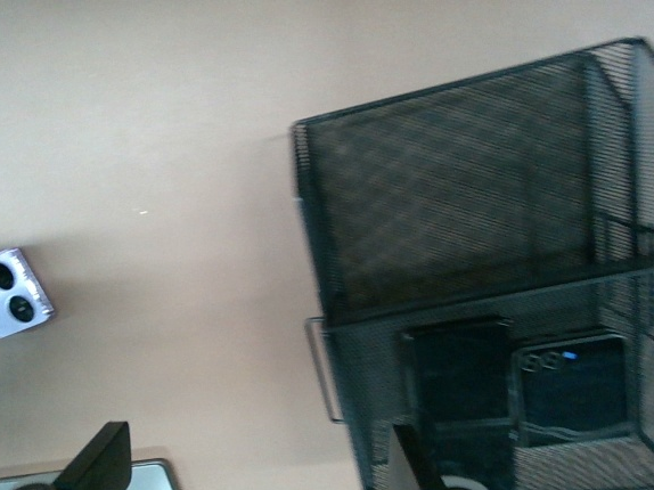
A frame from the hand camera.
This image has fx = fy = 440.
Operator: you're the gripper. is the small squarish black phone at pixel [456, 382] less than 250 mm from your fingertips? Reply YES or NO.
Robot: YES.
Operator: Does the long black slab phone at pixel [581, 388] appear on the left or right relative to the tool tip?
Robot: Right.
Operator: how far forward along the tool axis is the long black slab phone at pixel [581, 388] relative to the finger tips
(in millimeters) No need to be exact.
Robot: Around 130 mm.
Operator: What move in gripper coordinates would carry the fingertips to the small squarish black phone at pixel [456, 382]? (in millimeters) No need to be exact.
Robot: Right 128 mm / down 34 mm / forward 145 mm.
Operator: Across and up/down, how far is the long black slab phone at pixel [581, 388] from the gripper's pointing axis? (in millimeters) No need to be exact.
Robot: Right 209 mm / down 33 mm.
